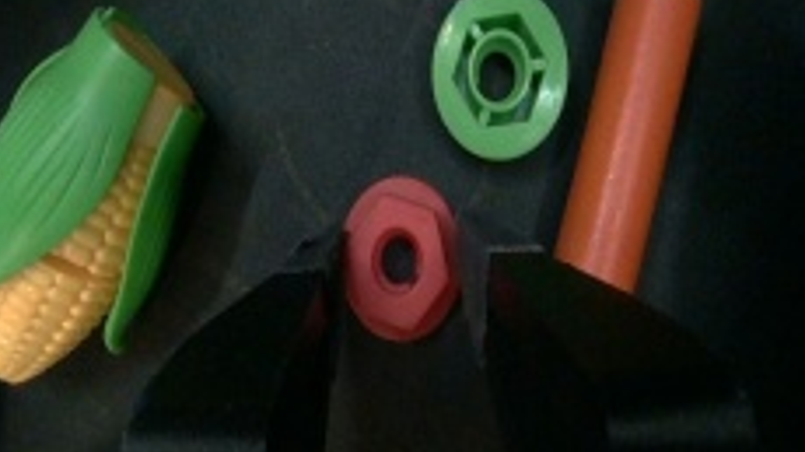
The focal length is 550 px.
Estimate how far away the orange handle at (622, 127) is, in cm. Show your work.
Real size ≈ 1.9 cm
Edges: (590, 120), (671, 139)
Apparent size = sqrt((671 - 590)^2 + (139 - 120)^2) = 83 px
Depth = focal length * real size / apparent size = 550 * 1.9 / 83 = 12.6 cm
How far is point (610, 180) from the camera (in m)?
0.130
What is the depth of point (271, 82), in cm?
15.4
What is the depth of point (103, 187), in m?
0.123
